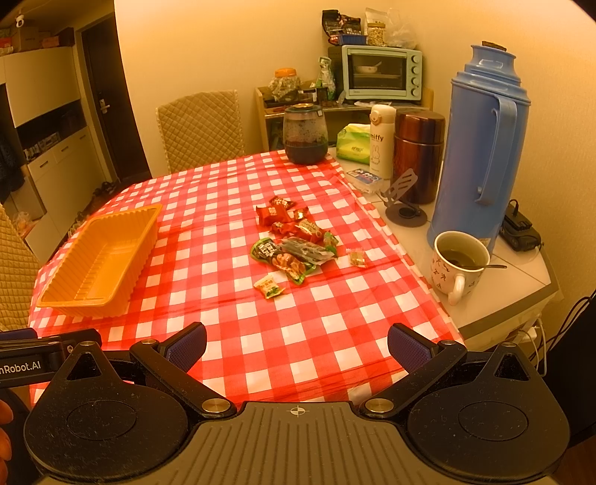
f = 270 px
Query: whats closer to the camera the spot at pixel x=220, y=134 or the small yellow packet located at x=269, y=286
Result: small yellow packet located at x=269, y=286
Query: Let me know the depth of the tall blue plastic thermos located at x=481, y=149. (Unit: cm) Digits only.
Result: 29.8
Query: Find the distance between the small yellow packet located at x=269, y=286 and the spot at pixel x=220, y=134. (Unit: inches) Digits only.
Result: 46.3
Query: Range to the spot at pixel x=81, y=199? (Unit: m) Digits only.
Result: 2.244
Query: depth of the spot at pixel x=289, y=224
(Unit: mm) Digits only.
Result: 531
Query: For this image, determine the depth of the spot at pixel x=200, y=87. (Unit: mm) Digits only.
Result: 1302
